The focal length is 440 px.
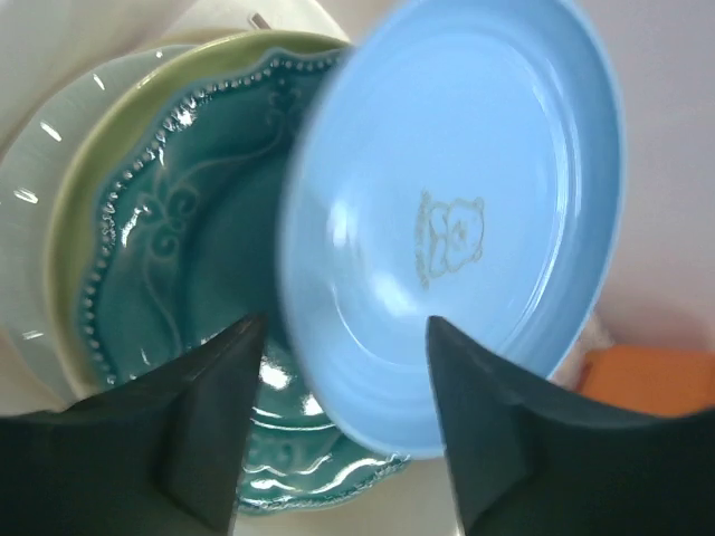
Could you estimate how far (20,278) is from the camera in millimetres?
174

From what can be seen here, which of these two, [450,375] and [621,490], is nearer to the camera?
[621,490]

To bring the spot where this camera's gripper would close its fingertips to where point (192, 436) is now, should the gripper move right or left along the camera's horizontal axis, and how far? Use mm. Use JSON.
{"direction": "left", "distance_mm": 29}

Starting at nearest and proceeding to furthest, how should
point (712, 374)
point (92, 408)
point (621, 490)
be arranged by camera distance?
point (621, 490) → point (92, 408) → point (712, 374)

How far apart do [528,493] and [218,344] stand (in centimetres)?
7.9

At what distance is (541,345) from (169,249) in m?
0.194

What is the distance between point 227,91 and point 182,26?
0.505ft

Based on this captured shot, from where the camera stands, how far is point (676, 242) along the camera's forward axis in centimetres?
47.3

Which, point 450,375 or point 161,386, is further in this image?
point 450,375

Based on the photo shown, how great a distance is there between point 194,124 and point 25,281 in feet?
0.316

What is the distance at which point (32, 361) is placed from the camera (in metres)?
0.174

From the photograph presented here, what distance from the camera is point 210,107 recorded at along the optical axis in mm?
155

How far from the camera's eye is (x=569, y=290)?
0.789 ft

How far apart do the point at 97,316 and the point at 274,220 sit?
7.5cm

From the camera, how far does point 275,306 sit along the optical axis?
193 millimetres

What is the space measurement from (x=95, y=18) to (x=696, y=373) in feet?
2.114

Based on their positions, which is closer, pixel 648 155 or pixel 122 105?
pixel 122 105

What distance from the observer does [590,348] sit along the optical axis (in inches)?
24.86

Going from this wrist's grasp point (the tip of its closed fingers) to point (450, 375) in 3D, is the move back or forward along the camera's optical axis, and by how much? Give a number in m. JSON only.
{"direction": "back", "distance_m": 0.032}

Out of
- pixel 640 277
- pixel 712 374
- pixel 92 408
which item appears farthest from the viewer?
pixel 640 277

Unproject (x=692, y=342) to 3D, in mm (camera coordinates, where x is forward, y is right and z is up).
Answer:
(594, 471, -96)

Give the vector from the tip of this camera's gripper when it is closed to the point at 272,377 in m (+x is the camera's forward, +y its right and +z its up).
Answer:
(0.040, -0.032, -0.028)

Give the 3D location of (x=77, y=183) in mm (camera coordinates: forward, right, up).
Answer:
(150, -94, 31)

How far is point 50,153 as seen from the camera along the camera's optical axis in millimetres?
169

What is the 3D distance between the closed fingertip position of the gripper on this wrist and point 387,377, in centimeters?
6.5

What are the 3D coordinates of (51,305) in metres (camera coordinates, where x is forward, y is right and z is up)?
(0.153, -0.105, -0.012)

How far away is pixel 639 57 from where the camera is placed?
0.346 m
